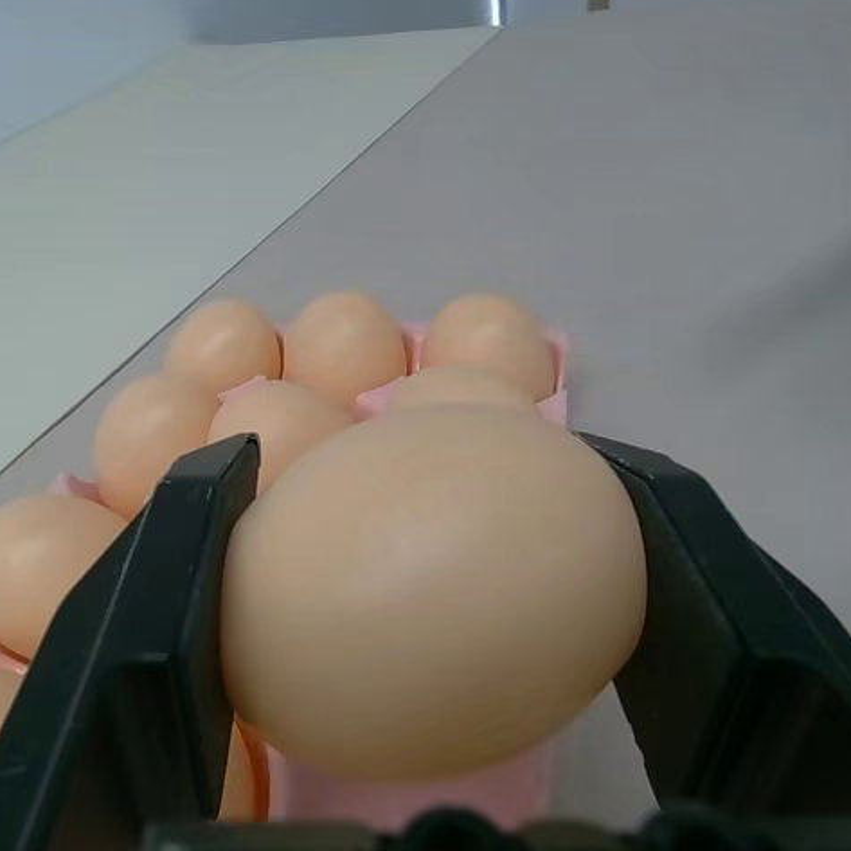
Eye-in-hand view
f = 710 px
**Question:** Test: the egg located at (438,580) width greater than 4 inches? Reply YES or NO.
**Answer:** NO.

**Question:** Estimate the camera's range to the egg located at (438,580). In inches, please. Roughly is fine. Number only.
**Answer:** 3

